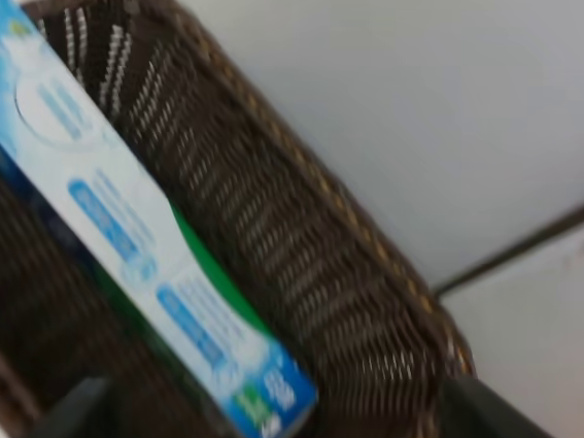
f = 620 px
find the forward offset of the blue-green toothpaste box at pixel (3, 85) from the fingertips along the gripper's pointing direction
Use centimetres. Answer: ~15.2 centimetres.
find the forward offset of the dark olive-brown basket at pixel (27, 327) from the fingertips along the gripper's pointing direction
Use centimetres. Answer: ~19.4 centimetres.
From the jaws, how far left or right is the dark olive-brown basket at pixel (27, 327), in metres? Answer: Left: 0.129 metres.
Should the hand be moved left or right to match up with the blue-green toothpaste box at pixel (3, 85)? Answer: Left.
